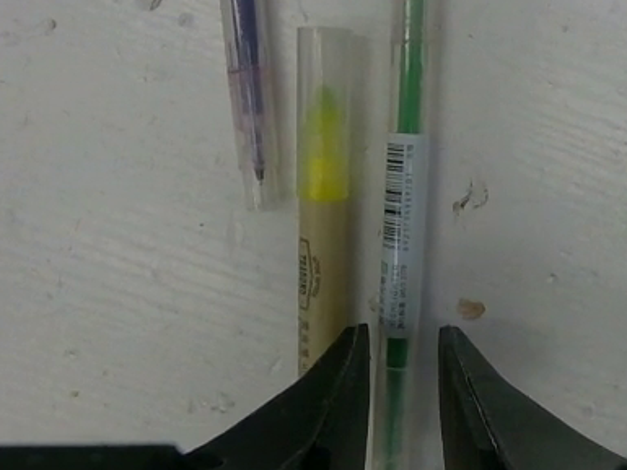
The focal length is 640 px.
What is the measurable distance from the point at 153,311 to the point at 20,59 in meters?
0.07

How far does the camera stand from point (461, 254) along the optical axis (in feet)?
0.50

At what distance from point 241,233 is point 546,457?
4.07 inches

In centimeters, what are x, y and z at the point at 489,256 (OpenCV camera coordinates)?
(4.2, 0.5, 15.1)

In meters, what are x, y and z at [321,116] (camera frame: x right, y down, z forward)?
(0.002, -0.027, 0.148)

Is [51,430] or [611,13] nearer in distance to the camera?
[611,13]

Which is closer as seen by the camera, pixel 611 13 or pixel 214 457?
pixel 214 457

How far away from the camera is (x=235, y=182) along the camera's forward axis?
0.532 feet

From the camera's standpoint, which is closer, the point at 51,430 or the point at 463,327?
the point at 463,327

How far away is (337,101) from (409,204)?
0.095 feet

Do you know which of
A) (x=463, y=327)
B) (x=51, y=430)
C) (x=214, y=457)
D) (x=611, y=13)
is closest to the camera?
(x=214, y=457)

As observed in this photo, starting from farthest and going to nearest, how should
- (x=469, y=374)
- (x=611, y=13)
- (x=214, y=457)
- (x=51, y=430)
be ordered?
1. (x=51, y=430)
2. (x=611, y=13)
3. (x=469, y=374)
4. (x=214, y=457)

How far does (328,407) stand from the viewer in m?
0.10

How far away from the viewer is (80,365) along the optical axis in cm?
18.1

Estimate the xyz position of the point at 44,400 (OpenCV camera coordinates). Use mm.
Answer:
(-72, 45, 186)

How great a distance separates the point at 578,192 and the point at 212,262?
0.09 m

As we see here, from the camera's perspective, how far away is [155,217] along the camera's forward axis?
6.62 inches

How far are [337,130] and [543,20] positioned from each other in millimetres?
53

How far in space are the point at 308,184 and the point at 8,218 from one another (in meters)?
0.08

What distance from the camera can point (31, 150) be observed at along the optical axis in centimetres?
17.2

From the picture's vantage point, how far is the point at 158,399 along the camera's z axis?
0.584 ft

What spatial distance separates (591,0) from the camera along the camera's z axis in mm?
135

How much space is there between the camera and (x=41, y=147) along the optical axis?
171mm
